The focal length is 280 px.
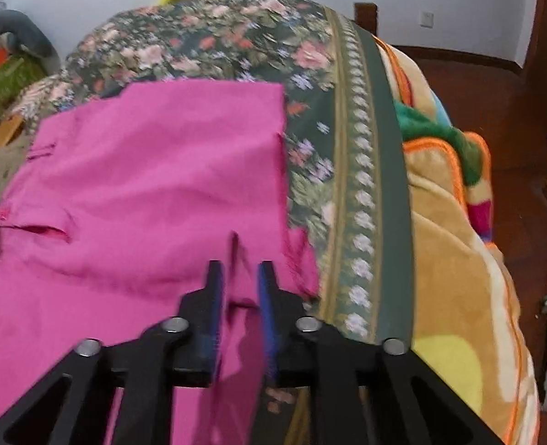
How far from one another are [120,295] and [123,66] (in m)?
0.472

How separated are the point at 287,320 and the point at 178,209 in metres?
0.135

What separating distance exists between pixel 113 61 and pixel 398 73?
51.3 cm

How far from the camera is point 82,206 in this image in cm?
20.9

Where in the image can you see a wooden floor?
(520, 118)

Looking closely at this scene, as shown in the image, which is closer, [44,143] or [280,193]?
[280,193]

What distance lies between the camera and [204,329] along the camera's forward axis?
8.0 centimetres

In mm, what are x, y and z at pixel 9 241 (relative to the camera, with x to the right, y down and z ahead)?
(-258, 26, 189)

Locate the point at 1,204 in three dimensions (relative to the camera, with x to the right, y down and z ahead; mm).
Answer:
(-303, -14, 207)

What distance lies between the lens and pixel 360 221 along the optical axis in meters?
0.199

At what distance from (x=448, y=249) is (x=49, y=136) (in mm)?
429

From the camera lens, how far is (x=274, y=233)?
0.188m

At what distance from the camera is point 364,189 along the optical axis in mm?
212

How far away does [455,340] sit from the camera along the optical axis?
0.155 m

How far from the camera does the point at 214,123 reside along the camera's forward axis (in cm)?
23.9

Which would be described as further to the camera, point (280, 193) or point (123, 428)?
point (280, 193)

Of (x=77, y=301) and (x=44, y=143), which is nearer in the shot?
(x=77, y=301)

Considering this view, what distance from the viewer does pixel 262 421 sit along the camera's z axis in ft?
0.428
